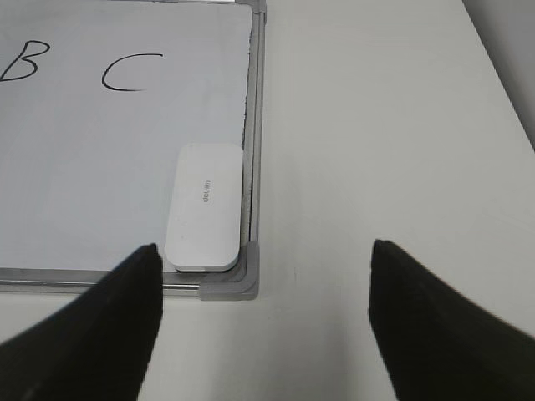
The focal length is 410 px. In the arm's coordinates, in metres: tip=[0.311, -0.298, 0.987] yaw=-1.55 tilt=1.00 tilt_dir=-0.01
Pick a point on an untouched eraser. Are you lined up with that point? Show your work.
Untouched eraser: at (205, 210)
Going straight down, the gripper lands at: (248, 380)
Error right in the picture: about -0.038 m
Error up in the picture: about 0.129 m
Picture right, in the arm's axes = (cos(yaw), sin(yaw)) = (cos(-1.55), sin(-1.55)) = (0.021, -1.000)
Picture up, in the arm's axes = (-sin(yaw), cos(yaw)) = (1.000, 0.021)
Move = error right * picture right + error up * picture up = -0.038 * (0.021, -1.000) + 0.129 * (1.000, 0.021) = (0.128, 0.041) m
Target = tip + move = (0.311, -0.298) + (0.128, 0.041) = (0.439, -0.257) m
Distance to move = sqrt(0.128^2 + 0.041^2) = 0.134 m
Lined up (within 0.02 m)? 0.134 >= 0.02, so no
